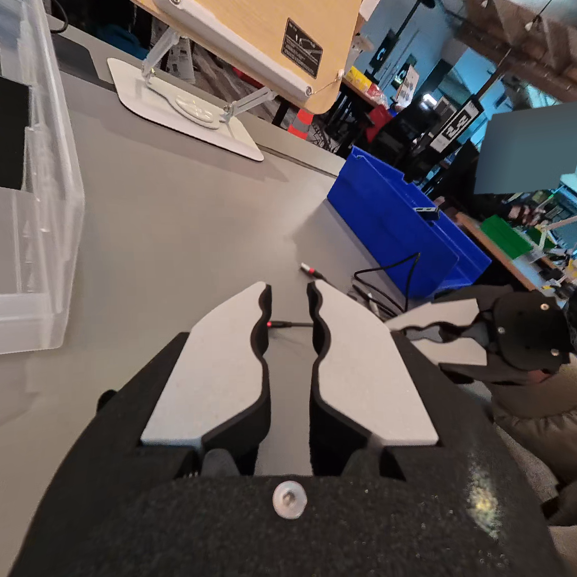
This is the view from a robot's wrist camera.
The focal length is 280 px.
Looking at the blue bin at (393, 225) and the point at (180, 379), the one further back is the blue bin at (393, 225).
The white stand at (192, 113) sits 0.458 m from the camera.
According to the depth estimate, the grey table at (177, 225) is 0.283 m from the camera.
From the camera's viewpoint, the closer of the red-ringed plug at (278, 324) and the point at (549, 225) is the red-ringed plug at (278, 324).
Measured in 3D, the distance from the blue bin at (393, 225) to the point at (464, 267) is 0.218 m.
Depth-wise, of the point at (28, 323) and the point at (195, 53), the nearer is the point at (28, 323).
